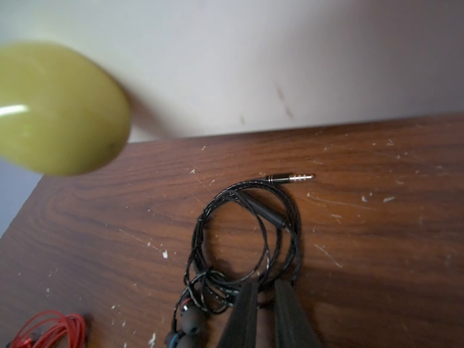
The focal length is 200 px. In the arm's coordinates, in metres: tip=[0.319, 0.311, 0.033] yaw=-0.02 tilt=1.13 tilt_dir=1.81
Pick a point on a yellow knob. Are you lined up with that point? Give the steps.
Yellow knob: at (47, 108)
Spot straight below the gripper: (258, 294)
Offset right in the picture: about -0.011 m
Offset up in the picture: about 0.029 m
Picture right, in the arm's axes = (cos(yaw), sin(yaw)) = (cos(-0.02), sin(-0.02)) = (1.000, -0.020)
Picture up, in the arm's axes = (-sin(yaw), cos(yaw)) = (0.020, 1.000)
Move = offset right * picture right + offset up * picture up = -0.011 * (1.000, -0.020) + 0.029 * (0.020, 1.000) = (-0.010, 0.029) m
Goal = tip + move = (0.319, 0.311) + (-0.010, 0.029) = (0.309, 0.340) m
Distance to move = sqrt((-0.010)^2 + 0.029^2) = 0.031 m
Lined up (within 0.02 m)? 0.031 >= 0.02, so no
